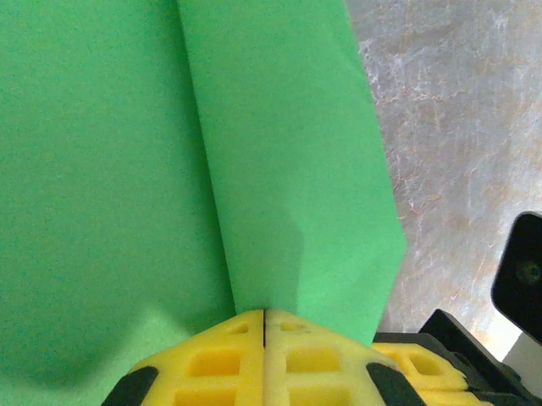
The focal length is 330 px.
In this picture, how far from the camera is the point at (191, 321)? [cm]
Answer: Approx. 9.3 cm.
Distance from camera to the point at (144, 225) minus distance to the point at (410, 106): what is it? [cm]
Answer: Approx. -7.6 cm.
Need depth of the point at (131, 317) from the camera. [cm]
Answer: Approx. 8.1 cm.
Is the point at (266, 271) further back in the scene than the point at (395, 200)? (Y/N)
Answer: N.
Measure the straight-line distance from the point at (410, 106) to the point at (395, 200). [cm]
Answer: Approx. 4.5 cm.
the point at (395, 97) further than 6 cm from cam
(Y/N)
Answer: Y.
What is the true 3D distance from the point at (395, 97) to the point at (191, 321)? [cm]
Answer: Approx. 12.3 cm.
